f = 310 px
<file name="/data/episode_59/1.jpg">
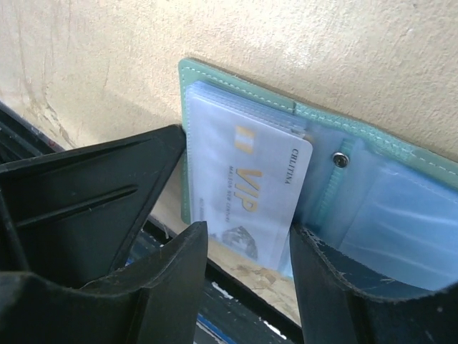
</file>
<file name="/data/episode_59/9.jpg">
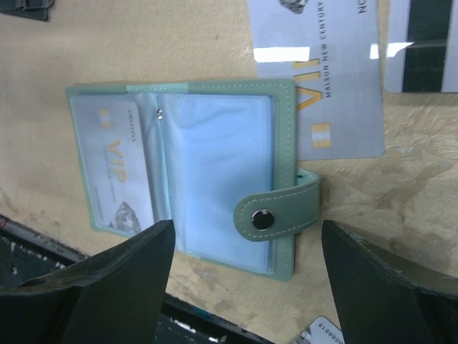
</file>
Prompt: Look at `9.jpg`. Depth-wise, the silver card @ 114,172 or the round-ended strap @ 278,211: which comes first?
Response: Going with the round-ended strap.

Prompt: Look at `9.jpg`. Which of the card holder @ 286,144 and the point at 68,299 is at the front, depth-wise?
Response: I'd say the point at 68,299.

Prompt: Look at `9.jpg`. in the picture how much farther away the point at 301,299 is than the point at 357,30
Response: Approximately 4.7 cm.

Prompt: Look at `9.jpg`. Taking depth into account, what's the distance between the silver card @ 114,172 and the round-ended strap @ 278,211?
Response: About 11.9 cm, straight-line.

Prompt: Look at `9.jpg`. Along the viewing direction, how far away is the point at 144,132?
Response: I'd say 17.9 cm.

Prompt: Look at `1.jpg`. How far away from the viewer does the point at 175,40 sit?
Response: That's 13.9 cm.

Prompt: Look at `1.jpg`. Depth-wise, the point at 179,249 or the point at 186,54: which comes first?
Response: The point at 179,249, it seems.

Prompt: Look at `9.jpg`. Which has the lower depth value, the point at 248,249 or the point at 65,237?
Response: Should be the point at 248,249.

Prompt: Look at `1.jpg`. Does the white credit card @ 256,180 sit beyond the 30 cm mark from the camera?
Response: No.

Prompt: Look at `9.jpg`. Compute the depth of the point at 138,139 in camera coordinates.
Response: About 18.2 cm from the camera.

